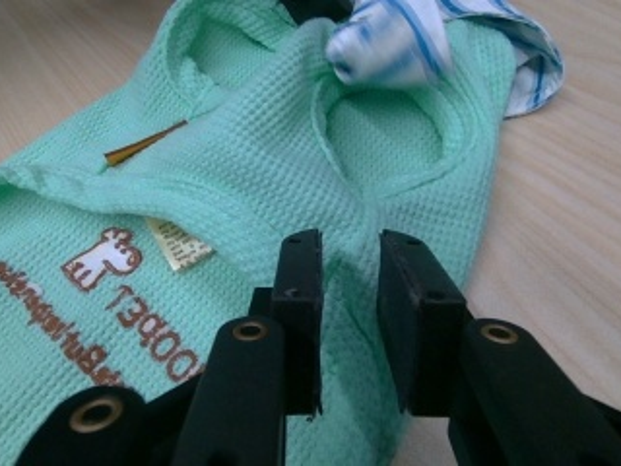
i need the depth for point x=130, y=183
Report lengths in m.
Roughly 0.119 m
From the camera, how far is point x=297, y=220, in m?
Roughly 0.106 m
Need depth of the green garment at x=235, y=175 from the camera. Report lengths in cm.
Roughly 11.0 cm
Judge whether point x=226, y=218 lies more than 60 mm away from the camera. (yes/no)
Yes
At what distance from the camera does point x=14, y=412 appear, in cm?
Roughly 12.0 cm
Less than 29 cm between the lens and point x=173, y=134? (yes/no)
Yes
